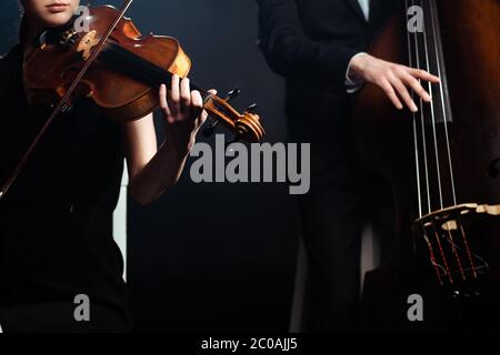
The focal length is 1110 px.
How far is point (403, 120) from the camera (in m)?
1.972
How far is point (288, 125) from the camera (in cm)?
208.0
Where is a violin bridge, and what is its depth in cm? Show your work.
Location: (88, 44)
Endpoints: (81, 56), (95, 30)
Apparent size = √((95 − 81)² + (56 − 30)²) = 30 px
Physical size ≈ 5.0 cm
Depth = focal length × physical size ÷ apparent size = 1110 × 5.0 ÷ 30 = 185.0 cm
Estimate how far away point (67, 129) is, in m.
2.009
